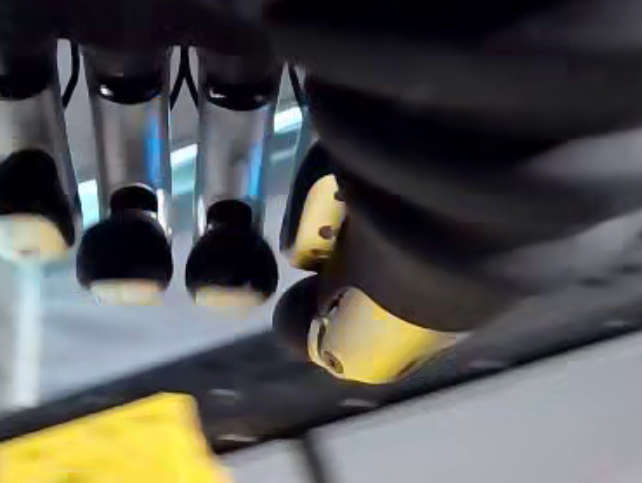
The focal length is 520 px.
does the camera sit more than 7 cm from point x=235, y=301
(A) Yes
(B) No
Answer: A
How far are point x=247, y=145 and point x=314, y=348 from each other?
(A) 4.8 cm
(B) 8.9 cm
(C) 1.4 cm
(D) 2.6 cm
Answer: A
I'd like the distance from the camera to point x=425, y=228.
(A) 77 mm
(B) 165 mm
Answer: A
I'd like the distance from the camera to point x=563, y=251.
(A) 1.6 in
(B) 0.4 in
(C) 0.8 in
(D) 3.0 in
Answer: D
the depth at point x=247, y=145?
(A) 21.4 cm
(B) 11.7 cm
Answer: B
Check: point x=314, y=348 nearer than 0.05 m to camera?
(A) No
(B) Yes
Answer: A
